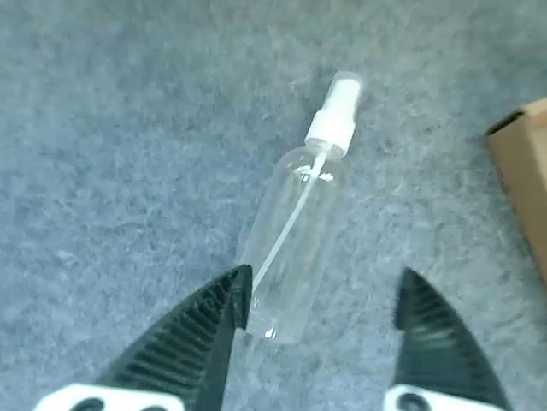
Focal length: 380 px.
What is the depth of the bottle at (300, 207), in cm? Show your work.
Actual span: about 15.7 cm
Opposite edges: (257, 335), (347, 72)
Span in pixels = sqrt((347 - 257)^2 + (335 - 72)^2) = 278 px
Distance from the camera = focal length * actual span / span in pixels = 380 * 15.7 / 278 = 21.5 cm
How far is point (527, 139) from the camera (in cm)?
17.1
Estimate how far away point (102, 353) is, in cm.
22.3
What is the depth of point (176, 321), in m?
0.097
